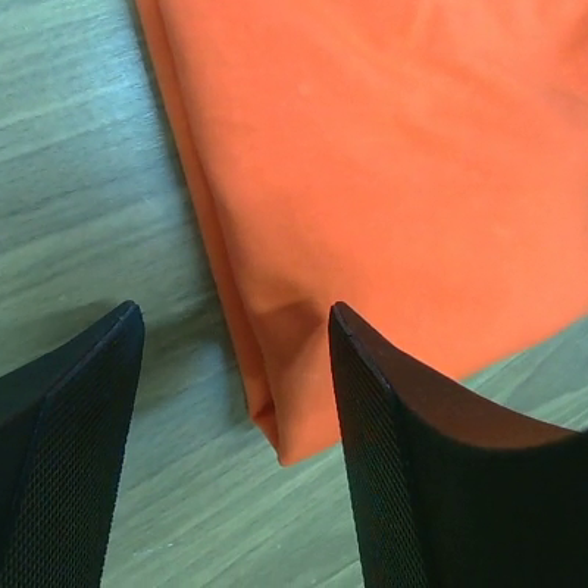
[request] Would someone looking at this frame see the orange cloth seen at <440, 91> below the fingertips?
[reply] no
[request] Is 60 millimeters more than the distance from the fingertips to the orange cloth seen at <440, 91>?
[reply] no
